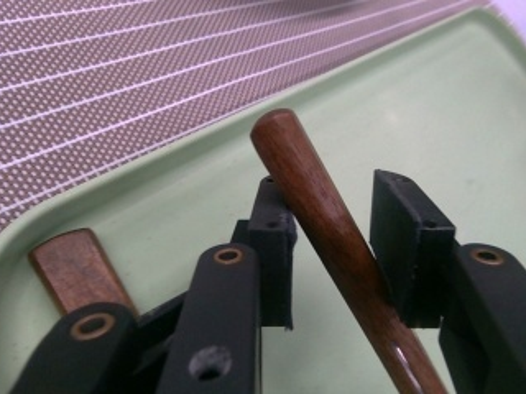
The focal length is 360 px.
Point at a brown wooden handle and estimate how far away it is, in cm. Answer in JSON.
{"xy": [318, 214], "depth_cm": 8.3}
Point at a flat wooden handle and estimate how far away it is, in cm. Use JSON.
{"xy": [71, 268], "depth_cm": 9.4}
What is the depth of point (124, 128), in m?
0.13
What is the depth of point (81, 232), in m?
0.10
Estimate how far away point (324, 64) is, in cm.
19.4
